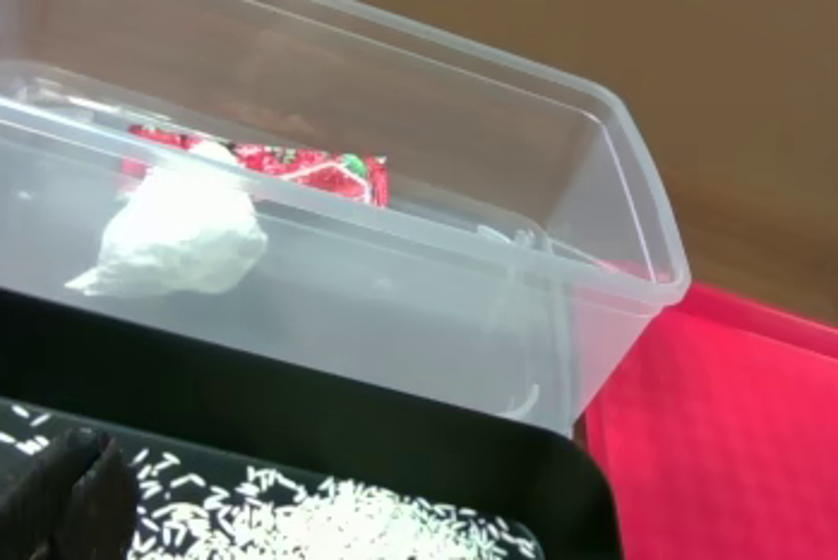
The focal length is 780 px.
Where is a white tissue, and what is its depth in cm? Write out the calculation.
Location: (183, 239)
Opposite edges: (101, 236), (259, 225)
Size in pixels = sqrt((259 - 101)^2 + (236 - 225)^2) = 158 px
Real size ≈ 5.4 cm
Distance from the camera = focal length * real size / size in pixels = 780 * 5.4 / 158 = 26.7 cm
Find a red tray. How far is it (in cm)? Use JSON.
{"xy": [738, 429], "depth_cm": 38.9}
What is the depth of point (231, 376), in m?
0.263
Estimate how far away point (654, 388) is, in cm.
39.3
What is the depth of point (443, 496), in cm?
29.0
